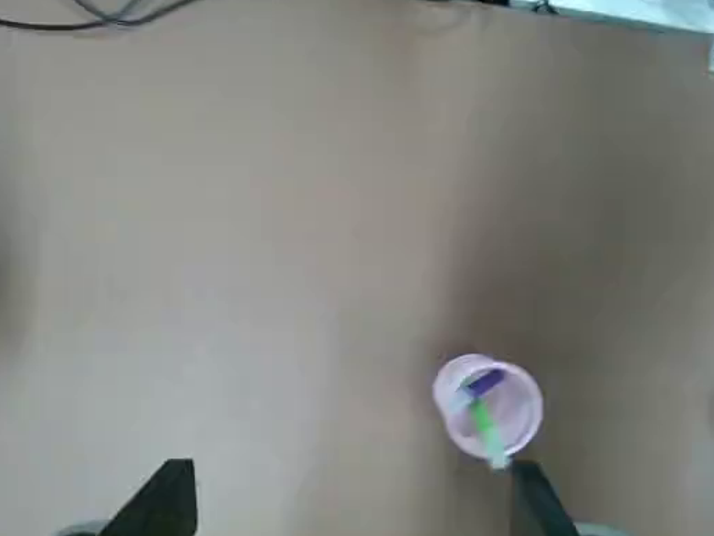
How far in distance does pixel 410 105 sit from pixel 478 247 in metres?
0.174

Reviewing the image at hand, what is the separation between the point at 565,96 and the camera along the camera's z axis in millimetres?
597

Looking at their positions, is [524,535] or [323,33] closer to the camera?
[524,535]

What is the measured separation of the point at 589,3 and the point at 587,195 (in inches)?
8.47

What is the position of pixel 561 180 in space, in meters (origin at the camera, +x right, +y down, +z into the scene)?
(0.229, -0.098, 0.593)

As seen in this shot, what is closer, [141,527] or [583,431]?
[141,527]

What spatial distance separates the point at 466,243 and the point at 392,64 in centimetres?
21.3

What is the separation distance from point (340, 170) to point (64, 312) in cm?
33.6

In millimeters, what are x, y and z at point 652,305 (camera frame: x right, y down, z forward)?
(335, 43, 588)

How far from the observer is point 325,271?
59.1 centimetres

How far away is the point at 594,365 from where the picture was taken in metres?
0.586

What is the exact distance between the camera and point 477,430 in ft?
1.654

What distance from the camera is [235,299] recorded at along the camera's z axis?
590mm

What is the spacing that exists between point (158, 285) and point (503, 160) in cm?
40.2

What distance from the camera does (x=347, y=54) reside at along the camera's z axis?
0.599 meters

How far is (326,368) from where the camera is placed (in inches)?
23.13

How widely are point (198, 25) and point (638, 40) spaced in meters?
0.490

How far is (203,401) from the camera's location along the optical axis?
58.6cm

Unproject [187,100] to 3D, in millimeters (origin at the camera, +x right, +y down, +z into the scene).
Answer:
(-183, -181, 598)

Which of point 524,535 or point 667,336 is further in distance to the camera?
point 667,336

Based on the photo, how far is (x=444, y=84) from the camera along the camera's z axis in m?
0.598
